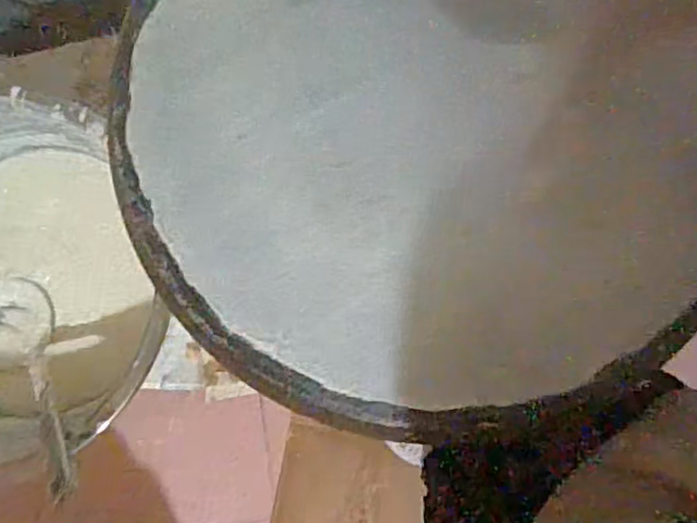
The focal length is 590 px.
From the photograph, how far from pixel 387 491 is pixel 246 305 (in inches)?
36.77

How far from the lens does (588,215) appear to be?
1.495 ft

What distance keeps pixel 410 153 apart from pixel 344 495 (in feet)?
3.348

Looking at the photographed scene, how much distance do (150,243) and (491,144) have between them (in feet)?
0.942

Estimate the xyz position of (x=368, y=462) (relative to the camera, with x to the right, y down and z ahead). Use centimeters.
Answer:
(4.9, 41.1, 130.3)

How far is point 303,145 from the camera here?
0.475 meters

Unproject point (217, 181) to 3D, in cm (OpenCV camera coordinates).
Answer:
(-10.5, -6.6, 48.6)

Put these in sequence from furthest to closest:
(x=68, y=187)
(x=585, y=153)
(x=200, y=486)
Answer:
(x=200, y=486) > (x=68, y=187) > (x=585, y=153)

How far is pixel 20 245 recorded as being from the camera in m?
0.877

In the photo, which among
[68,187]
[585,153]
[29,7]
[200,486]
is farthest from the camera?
[200,486]

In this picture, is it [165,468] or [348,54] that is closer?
[348,54]

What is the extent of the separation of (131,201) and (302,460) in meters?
0.957

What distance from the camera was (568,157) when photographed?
17.84 inches

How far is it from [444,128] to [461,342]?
0.564ft

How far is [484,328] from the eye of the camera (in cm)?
47.5

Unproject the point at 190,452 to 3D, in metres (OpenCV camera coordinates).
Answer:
(-0.331, 0.399, 1.371)

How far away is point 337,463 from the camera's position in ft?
4.343

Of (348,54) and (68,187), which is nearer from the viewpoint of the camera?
(348,54)

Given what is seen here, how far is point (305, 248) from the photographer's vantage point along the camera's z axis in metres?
0.479

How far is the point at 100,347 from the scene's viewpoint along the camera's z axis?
75.1 cm

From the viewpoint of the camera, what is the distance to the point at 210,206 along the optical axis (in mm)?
487

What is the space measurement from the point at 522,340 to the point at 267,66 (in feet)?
0.990

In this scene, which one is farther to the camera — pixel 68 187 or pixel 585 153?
pixel 68 187
